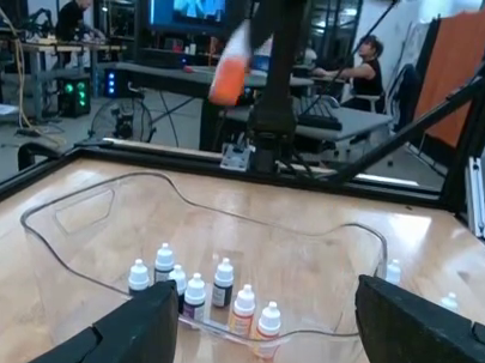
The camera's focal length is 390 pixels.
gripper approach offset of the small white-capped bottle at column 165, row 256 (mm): 254
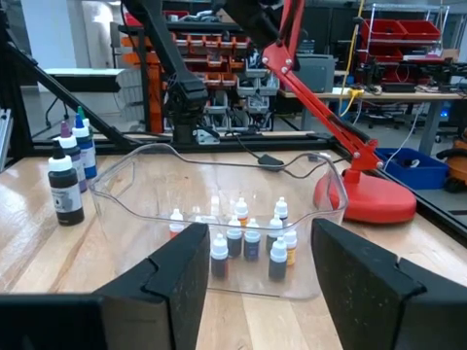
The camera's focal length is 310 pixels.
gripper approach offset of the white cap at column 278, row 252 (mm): 152
